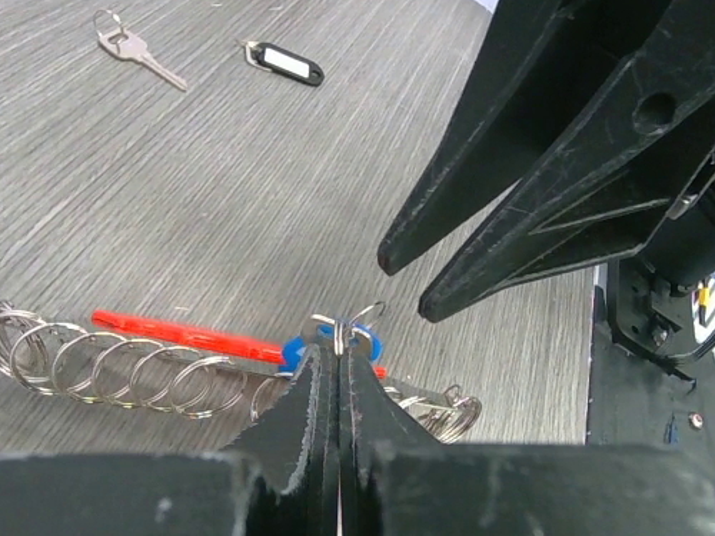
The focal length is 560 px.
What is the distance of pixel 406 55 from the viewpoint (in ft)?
1.49

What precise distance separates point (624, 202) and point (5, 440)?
0.688 feet

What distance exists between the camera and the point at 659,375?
0.36 m

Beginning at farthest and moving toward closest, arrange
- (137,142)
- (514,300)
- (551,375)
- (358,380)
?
(514,300) → (551,375) → (137,142) → (358,380)

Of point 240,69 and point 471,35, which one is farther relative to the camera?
point 471,35

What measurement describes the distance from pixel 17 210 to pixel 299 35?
0.24 meters

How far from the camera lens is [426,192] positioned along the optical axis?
0.17 metres

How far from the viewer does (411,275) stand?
1.017 feet

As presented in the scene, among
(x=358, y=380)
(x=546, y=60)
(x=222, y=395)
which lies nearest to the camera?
(x=358, y=380)

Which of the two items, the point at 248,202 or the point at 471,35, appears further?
the point at 471,35

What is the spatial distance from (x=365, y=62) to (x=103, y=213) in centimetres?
24.4

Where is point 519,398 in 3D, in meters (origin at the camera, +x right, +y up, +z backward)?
(0.085, -0.069, -0.293)

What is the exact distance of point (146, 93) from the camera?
0.30m

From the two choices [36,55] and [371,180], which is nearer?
[36,55]

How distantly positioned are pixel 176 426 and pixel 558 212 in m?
0.15

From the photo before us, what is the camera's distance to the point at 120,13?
0.33 metres

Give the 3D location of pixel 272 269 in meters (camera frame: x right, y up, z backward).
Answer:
(-0.041, -0.001, -0.270)

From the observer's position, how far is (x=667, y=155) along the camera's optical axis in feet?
0.52

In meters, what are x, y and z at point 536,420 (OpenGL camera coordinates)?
(0.093, -0.080, -0.289)

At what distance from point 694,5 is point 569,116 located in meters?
0.06

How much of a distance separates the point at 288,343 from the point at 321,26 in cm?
28.0

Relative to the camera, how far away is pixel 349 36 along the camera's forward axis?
429 millimetres

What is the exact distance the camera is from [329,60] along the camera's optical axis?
39.7 cm
